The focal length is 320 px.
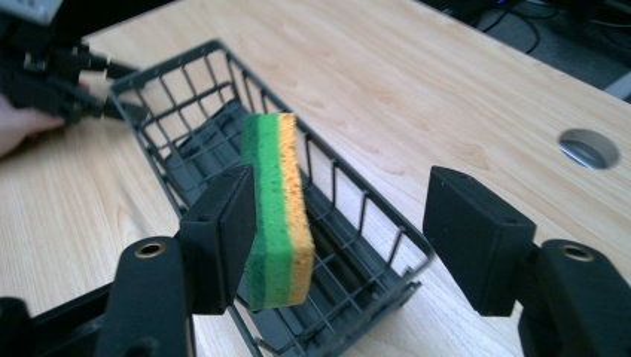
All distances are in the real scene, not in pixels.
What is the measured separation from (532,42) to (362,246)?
1.605 m

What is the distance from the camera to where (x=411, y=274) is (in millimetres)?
138

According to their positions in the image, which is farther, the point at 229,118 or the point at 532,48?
the point at 532,48

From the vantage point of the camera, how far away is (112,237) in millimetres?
277

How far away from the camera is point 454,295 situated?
0.763ft

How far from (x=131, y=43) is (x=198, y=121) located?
0.196 meters

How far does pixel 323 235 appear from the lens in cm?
22.0

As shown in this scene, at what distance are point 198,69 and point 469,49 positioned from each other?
0.332m

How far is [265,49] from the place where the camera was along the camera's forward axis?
0.413 meters

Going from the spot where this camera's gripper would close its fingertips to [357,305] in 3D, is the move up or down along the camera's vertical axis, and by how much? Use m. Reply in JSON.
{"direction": "down", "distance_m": 0.070}

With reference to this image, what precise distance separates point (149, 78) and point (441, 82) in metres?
0.292

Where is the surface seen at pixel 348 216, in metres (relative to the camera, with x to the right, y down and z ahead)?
(0.029, 0.032, 0.274)

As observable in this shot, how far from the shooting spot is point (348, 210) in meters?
0.277

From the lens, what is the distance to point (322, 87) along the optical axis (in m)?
0.368

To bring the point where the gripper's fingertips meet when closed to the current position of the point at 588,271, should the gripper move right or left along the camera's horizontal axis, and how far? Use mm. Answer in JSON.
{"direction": "right", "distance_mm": 43}

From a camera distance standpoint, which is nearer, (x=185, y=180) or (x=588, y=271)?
(x=588, y=271)

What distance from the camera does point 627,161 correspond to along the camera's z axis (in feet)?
0.949

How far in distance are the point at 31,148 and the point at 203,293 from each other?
1.273 feet

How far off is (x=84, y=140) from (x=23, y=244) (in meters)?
0.117

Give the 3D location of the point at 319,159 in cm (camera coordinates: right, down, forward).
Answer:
(0.4, -1.7, 31.0)

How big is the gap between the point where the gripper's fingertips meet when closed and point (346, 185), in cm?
18.0

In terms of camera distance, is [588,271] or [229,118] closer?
[588,271]

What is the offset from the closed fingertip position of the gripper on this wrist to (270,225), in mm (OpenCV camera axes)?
(-28, 14, 28)

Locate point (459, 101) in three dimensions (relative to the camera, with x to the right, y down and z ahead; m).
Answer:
(0.153, -0.081, 0.342)

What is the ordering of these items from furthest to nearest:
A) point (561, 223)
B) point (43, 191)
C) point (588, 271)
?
1. point (43, 191)
2. point (561, 223)
3. point (588, 271)

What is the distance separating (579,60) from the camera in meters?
1.301

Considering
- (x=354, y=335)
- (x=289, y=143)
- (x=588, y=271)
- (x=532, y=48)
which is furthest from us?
(x=532, y=48)
